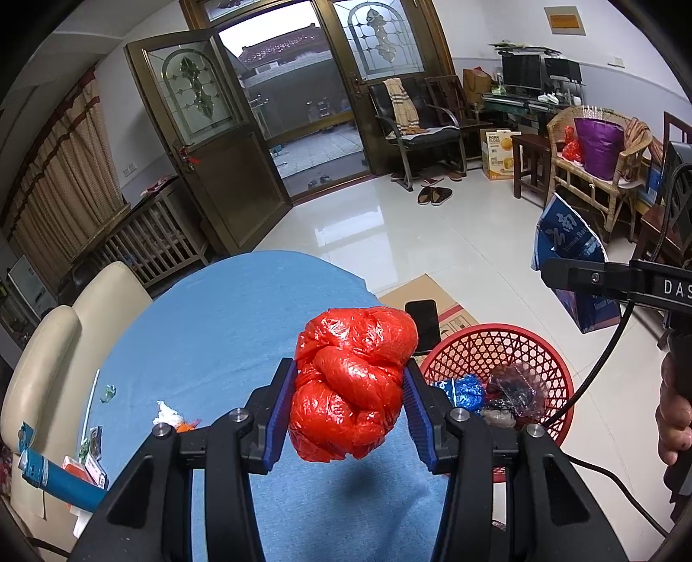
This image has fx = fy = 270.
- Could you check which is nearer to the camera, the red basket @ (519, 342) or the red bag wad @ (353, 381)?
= red bag wad
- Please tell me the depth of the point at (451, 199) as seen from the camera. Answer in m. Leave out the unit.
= 1.820
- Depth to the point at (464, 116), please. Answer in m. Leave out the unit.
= 2.082
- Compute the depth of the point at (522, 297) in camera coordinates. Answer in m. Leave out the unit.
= 1.034
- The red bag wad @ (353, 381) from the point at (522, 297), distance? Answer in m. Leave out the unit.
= 1.242
